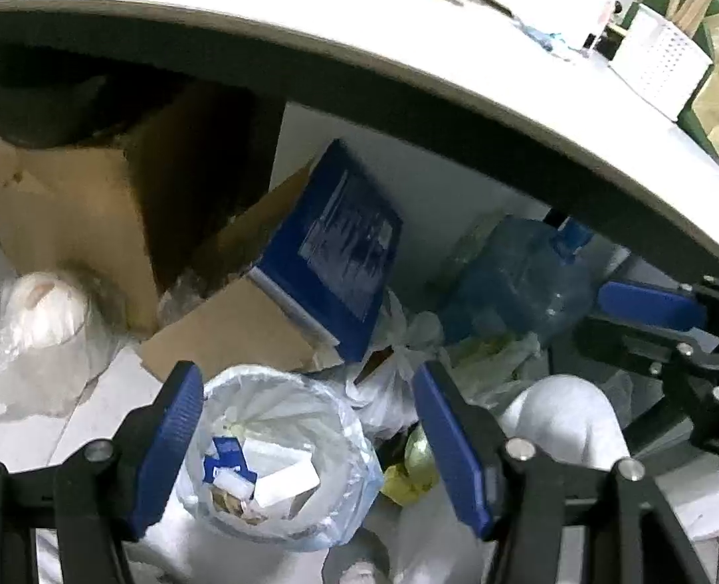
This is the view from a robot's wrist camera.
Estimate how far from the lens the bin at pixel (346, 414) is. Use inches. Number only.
20.5
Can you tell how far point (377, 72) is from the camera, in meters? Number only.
0.169
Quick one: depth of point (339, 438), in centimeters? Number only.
52.8
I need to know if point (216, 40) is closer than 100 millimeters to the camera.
No.
